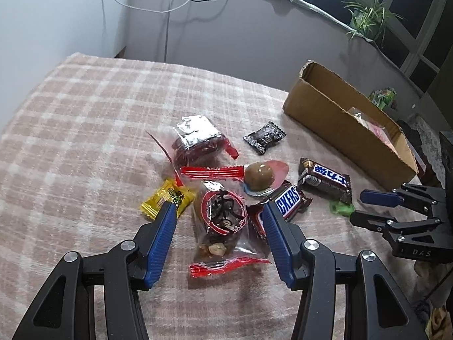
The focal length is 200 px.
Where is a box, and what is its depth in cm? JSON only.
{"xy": [319, 101], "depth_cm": 24.6}
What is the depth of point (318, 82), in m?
0.374
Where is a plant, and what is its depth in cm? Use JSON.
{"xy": [369, 19], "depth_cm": 47.3}
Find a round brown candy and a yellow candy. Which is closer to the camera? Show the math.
Round brown candy: pixel (259, 176), depth: about 17.9 cm
Yellow candy: pixel (180, 195), depth: about 15.0 cm
Depths: 15.0 < 17.9
Closer: yellow candy
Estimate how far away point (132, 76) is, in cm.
25.3
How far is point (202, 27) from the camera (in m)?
0.584
